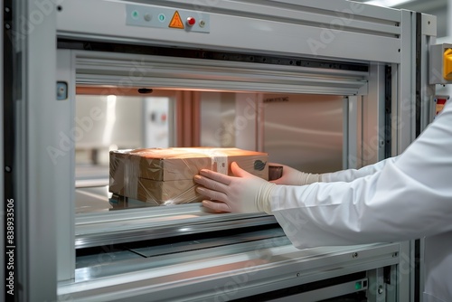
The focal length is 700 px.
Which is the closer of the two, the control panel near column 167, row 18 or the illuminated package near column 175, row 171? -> control panel
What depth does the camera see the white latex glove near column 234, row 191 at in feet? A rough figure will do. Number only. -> 6
